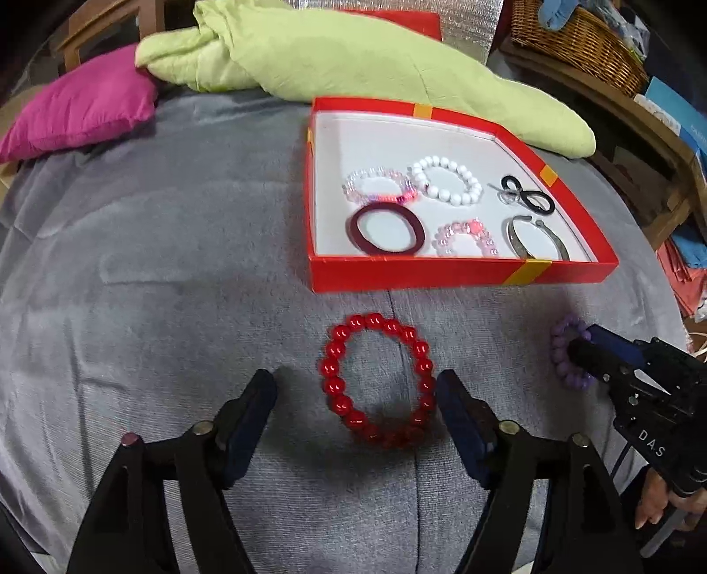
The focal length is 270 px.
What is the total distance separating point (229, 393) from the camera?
0.381 feet

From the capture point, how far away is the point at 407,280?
0.480ft

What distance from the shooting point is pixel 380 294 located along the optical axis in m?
0.15

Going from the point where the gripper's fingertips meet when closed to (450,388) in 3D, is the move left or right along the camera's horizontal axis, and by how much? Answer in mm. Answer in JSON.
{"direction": "right", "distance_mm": 39}

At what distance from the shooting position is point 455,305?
152 millimetres

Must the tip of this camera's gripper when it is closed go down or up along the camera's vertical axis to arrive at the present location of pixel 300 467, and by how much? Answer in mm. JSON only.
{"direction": "down", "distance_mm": 39}

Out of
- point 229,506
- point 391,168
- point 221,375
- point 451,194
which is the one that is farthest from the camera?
point 391,168

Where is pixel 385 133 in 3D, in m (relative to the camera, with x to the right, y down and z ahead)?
(0.036, -0.190, 0.259)

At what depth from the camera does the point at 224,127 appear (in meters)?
0.28

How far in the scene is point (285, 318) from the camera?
0.14m

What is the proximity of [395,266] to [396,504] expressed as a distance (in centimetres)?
11.6

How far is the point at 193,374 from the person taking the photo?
118 mm

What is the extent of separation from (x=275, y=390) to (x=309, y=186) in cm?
12.1

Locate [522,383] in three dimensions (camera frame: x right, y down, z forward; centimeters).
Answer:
(9.7, 4.6, 12.9)

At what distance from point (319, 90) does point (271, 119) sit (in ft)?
0.28

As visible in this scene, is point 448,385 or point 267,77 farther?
point 267,77

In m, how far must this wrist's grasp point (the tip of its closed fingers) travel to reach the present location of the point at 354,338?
0.02

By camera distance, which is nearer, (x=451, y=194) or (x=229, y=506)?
(x=229, y=506)

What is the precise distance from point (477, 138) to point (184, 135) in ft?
1.36

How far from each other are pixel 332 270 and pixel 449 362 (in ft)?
0.25

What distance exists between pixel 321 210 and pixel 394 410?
134mm

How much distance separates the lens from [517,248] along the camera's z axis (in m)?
0.17

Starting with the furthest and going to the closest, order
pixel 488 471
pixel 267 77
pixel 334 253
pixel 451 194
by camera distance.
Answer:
pixel 267 77
pixel 451 194
pixel 334 253
pixel 488 471

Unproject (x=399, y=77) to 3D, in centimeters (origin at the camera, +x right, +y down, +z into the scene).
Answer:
(6.6, -32.2, 28.2)

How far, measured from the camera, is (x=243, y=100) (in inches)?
12.40

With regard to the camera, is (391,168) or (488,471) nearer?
(488,471)

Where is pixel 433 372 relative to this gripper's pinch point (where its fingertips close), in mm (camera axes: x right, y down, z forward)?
(41, 0, 0)
